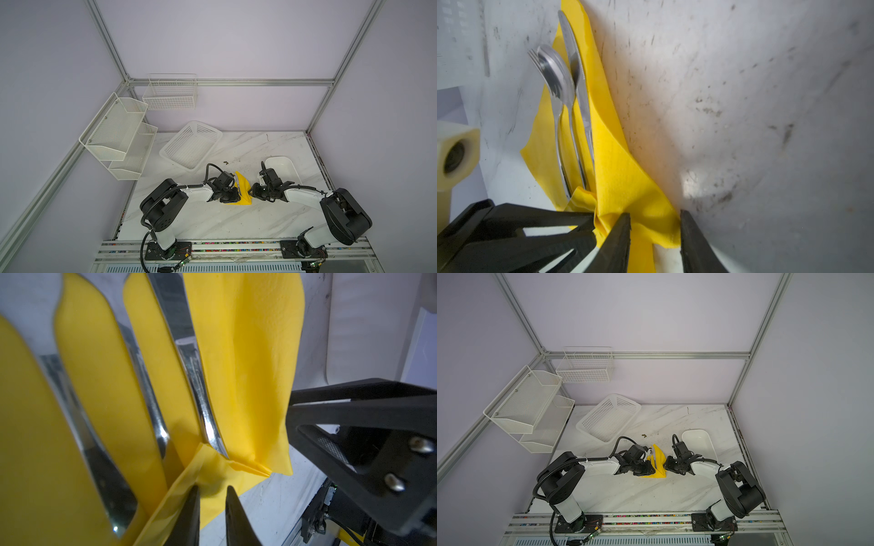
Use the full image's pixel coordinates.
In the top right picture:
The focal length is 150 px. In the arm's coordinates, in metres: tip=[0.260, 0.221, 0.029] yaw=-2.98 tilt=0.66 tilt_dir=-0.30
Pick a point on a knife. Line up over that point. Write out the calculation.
Knife: pixel (578, 70)
Going straight down, the gripper lands at: (653, 218)
Gap right in the image ≈ -0.069 m
Gap up in the image ≈ 0.088 m
Image right, in the arm's axes = (cos(yaw), sin(yaw)) = (cos(-2.98), sin(-2.98)) = (-0.987, -0.161)
Image up, in the arm's axes = (-sin(yaw), cos(yaw)) = (0.161, -0.987)
Move = gap right × image right + gap up × image up = -0.069 × (-0.987, -0.161) + 0.088 × (0.161, -0.987) = (0.082, -0.076) m
New position = tip + move = (0.260, 0.221) + (0.082, -0.076) = (0.342, 0.145) m
Distance to move = √(0.082² + (-0.076)²) = 0.112 m
Lined up to begin with (within 0.02 m)? 0.112 ≥ 0.02, so no
